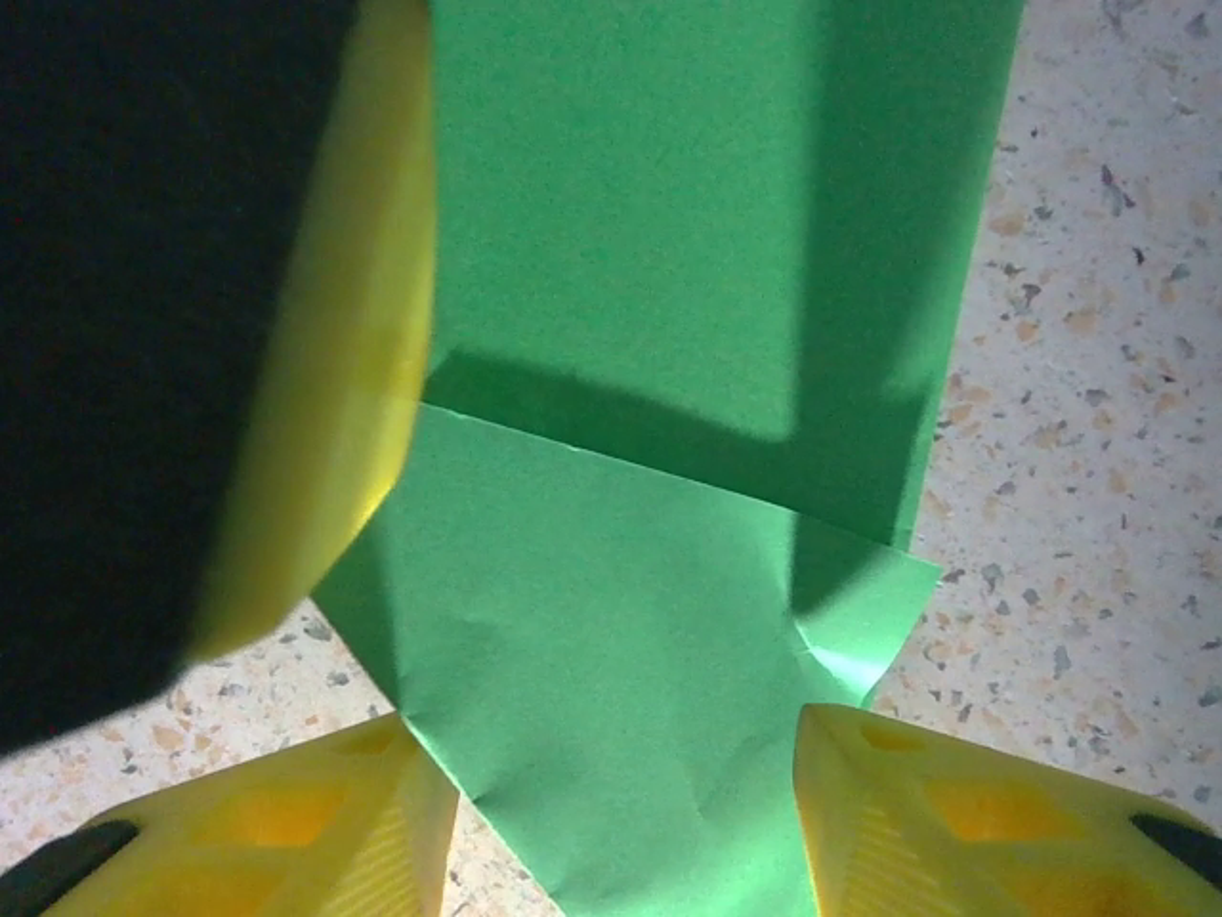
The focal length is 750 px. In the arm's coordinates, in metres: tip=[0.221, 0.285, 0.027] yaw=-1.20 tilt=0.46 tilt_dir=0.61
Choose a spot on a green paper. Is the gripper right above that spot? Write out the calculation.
Green paper: at (569, 616)
Where the gripper would land: (632, 718)
Gap right in the image: about -0.008 m
Gap up in the image: about 0.014 m
Image right, in the arm's axes = (cos(yaw), sin(yaw)) = (cos(-1.20), sin(-1.20)) = (0.362, -0.932)
Image up, in the arm's axes = (-sin(yaw), cos(yaw)) = (0.932, 0.362)
Move = gap right * image right + gap up * image up = -0.008 * (0.362, -0.932) + 0.014 * (0.932, 0.362) = (0.010, 0.013) m
Goal = tip + move = (0.221, 0.285) + (0.010, 0.013) = (0.231, 0.298) m
Distance to move = sqrt(0.010^2 + 0.013^2) = 0.016 m
Lined up (within 0.02 m)? 0.016 < 0.02, so yes
